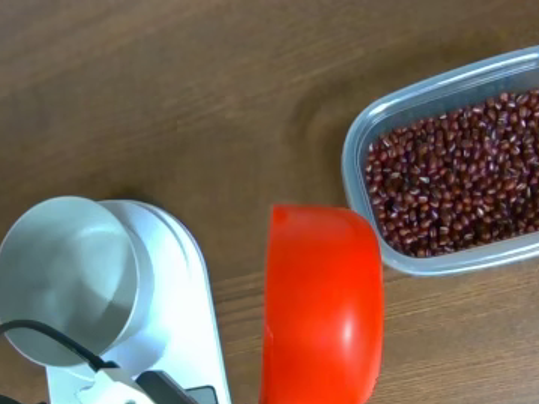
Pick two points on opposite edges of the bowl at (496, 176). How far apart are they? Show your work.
Real span: about 12.1 cm
Endpoints: (460, 68), (524, 259)
Span in the image = sqrt((524 - 460)^2 + (259 - 68)^2) = 201 px
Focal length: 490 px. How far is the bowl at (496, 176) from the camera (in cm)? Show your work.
Distance from the camera = focal length * real span / span in the image = 490 * 12.1 / 201 = 29.5 cm
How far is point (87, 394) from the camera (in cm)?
26.4
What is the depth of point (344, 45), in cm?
39.3
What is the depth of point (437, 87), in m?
0.300
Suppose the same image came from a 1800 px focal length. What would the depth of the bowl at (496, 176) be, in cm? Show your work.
Distance from the camera = focal length * real span / span in the image = 1800 * 12.1 / 201 = 108.4 cm
